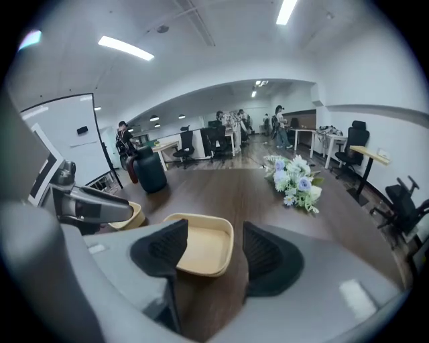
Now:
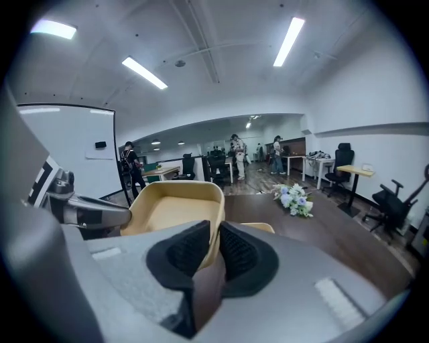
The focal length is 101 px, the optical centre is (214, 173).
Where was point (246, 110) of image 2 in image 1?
[249, 74]
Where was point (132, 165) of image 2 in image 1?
[128, 145]
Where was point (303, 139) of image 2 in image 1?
[313, 111]
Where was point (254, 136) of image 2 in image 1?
[261, 107]
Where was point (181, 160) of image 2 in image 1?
[180, 134]
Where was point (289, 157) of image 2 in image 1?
[297, 130]
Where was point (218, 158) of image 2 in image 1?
[217, 129]
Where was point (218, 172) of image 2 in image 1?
[217, 145]
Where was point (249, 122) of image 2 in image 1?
[255, 91]
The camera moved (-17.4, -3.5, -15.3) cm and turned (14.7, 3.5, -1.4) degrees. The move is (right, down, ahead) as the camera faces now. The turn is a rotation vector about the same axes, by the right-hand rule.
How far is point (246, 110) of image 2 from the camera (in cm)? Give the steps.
Match in image 1: (249, 74)
Lens distortion: too large to triangulate
Depth by eye ≈ 269.4 cm
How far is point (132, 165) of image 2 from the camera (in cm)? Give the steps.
Match in image 1: (128, 145)
Lens distortion: too large to triangulate
Depth by eye ≈ 224.1 cm
